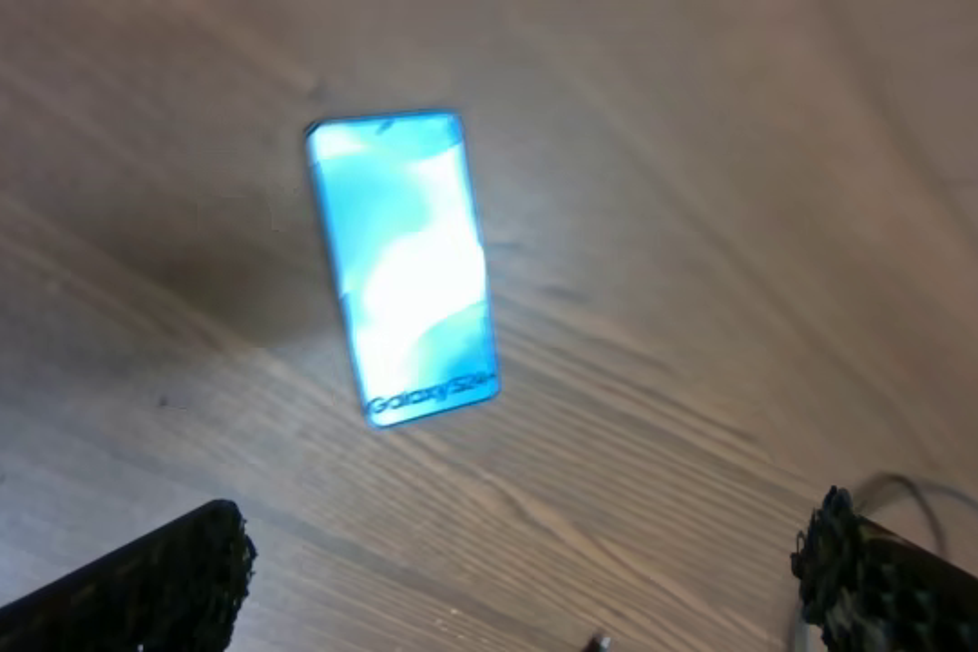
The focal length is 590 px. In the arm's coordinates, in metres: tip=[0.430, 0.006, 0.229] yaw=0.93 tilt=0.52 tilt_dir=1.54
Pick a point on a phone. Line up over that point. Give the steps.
Phone: at (386, 160)
Where the gripper would land: (345, 325)
Gap right in the image ≈ 0.023 m
Gap up in the image ≈ 0.081 m
Image right, in the arm's axes = (cos(yaw), sin(yaw)) = (cos(0.93), sin(0.93)) = (0.598, 0.802)
Image up, in the arm's axes = (-sin(yaw), cos(yaw)) = (-0.802, 0.598)
Move = gap right × image right + gap up × image up = 0.023 × (0.598, 0.802) + 0.081 × (-0.802, 0.598) = (-0.051, 0.067) m
Target = tip + move = (0.430, 0.006) + (-0.051, 0.067) = (0.379, 0.073) m
Length of the move = √((-0.051)² + 0.067²) = 0.084 m
Lined up already (within 0.02 m)? 0.084 ≥ 0.02, so no
